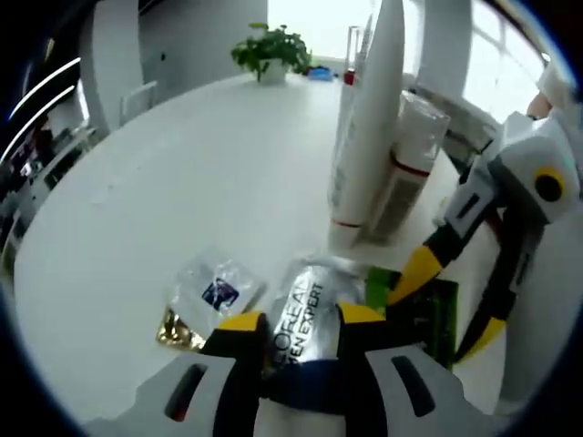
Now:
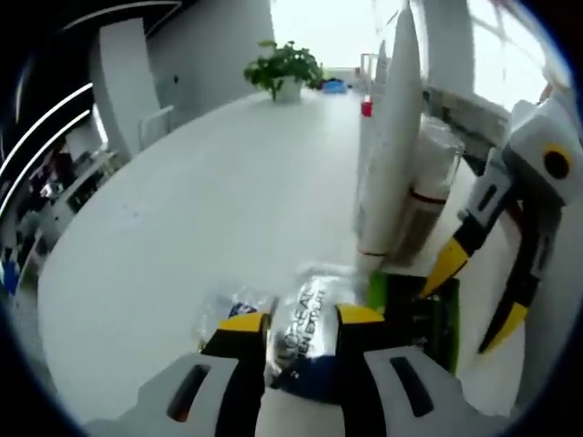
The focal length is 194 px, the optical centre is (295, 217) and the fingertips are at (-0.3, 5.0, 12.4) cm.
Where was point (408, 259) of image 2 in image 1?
[386, 235]
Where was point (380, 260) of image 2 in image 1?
[356, 232]
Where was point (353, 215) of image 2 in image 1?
[330, 186]
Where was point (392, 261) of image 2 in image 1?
[368, 238]
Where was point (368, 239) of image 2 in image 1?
[344, 208]
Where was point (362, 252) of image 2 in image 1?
[336, 222]
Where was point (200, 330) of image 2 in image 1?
[173, 297]
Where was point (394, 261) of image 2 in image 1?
[371, 238]
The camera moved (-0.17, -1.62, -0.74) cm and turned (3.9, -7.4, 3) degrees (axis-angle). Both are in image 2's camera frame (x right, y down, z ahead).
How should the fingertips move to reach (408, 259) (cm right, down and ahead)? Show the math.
Same point in image 1: (386, 235)
Lens distortion: too large to triangulate
Estimated depth: about 15.0 cm
Right of the camera: about 10.1 cm
Down from the camera: about 3.7 cm
Offset = (right, down, depth) - fingertips = (10.1, 3.7, 15.0) - (-0.3, 5.0, 12.4) = (10.4, -1.3, 2.6) cm
Between the fingers? no
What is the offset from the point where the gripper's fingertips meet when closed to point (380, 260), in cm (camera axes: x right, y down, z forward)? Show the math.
Same point in image 1: (356, 232)
Lens distortion: too large to triangulate
Estimated depth: about 14.6 cm
Right of the camera: about 6.9 cm
Down from the camera: about 3.5 cm
Offset = (right, down, depth) - fingertips = (6.9, 3.5, 14.6) - (-0.3, 5.0, 12.4) = (7.2, -1.5, 2.2) cm
Between the fingers? no
